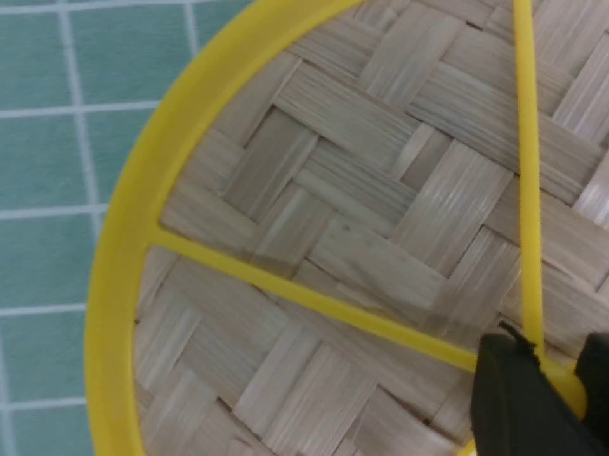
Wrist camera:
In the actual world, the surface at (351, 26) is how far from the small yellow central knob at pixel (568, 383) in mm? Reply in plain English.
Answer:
~87 millimeters
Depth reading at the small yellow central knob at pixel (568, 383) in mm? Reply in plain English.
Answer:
Roughly 109 millimeters from the viewpoint.
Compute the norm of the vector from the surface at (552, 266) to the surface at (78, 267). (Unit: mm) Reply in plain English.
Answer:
Approximately 193 millimeters.
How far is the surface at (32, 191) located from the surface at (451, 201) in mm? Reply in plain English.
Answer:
189 millimeters or so.
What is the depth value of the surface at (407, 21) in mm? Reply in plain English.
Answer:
125 millimeters.
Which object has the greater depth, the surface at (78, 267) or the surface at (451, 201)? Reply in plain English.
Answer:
Looks like the surface at (78, 267).
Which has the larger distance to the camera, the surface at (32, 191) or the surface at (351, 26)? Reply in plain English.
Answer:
The surface at (32, 191) is more distant.
